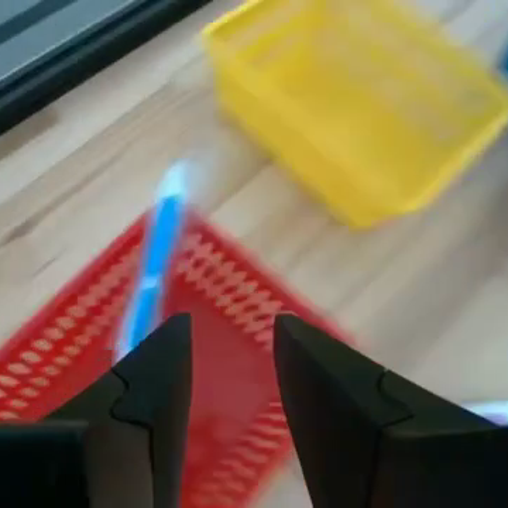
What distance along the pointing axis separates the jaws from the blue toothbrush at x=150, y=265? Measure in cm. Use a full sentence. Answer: Measured along the approach axis, the fingertips are short of the blue toothbrush at x=150, y=265 by 9 cm.
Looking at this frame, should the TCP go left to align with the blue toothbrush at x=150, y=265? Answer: yes
